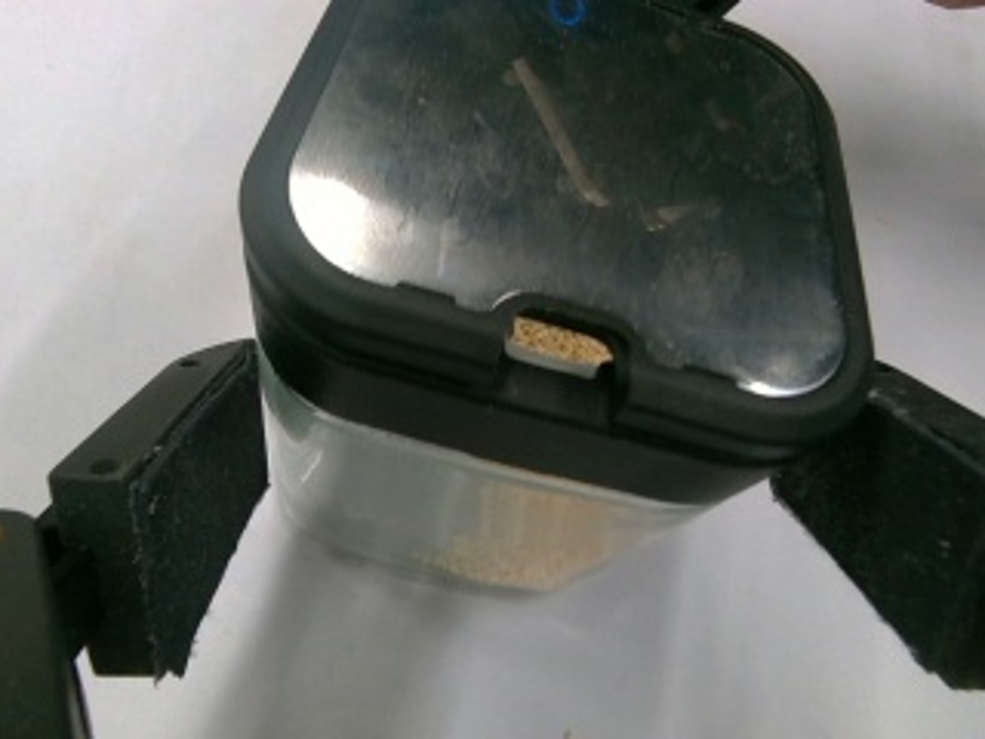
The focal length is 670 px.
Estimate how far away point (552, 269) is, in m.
0.08
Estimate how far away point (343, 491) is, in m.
0.11
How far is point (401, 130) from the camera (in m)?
0.09
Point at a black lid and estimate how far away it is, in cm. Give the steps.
Pixel: (558, 161)
Opposite edges: (266, 138), (858, 270)
Apparent size = √((858 − 266)² + (270 − 138)²) = 607 px
Actual size ≈ 7.9 cm
Distance from the camera = focal length × actual size / apparent size = 670 × 7.9 / 607 = 8.7 cm
